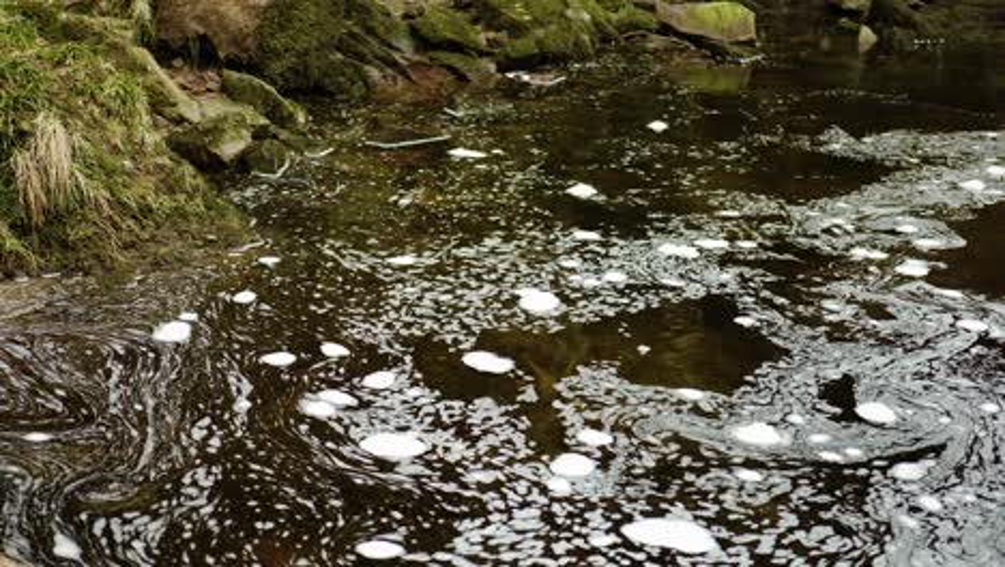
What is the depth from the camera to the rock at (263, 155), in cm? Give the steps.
Opposite edges: (241, 156), (290, 156)
True size across the view: about 38.4 cm
Apparent size = 290 - 241 = 49 px
Focal length: about 960 px
Depth = focal length * true size / apparent size = 960 * 38.4 / 49 = 752.3 cm
